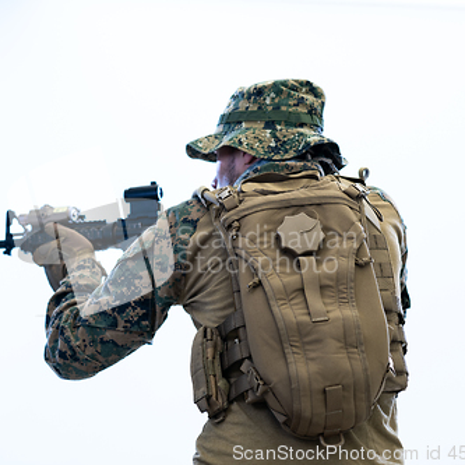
- Tell me the width of the tan backpack at (x=298, y=305) in the real world. [meters]
- 0.30 meters or so.
- Find the real distance, not the image one, between the tan backpack at (x=298, y=305) and the camouflage boonie hat at (x=271, y=123). [meters]
- That's roughly 0.41 meters.
- which is larger the tan pouch at (x=208, y=373) or the tan backpack at (x=298, y=305)
- The tan backpack, I'd say.
